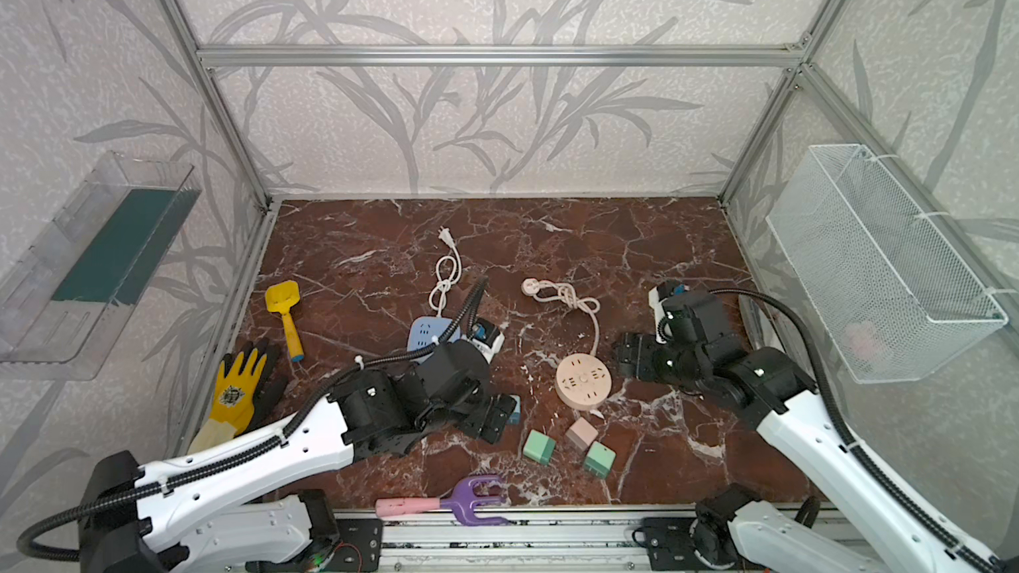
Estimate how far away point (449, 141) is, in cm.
115.9
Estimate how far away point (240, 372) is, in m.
0.92
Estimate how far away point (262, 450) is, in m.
0.45
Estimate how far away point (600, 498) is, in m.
0.80
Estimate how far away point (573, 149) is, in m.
1.18
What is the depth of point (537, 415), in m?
0.89
